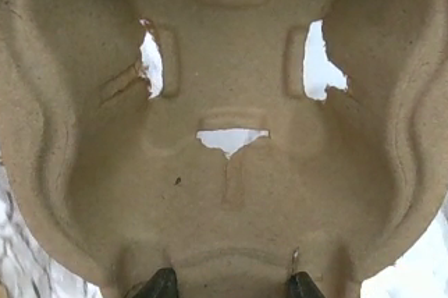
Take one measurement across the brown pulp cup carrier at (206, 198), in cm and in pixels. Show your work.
Real size ≈ 10.0 cm
Opposite edges: (17, 198), (441, 198)
Size in pixels = 441 - 17 = 424 px
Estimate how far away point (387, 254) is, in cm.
14.2
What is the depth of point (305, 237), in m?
0.15
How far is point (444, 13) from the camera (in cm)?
11.0
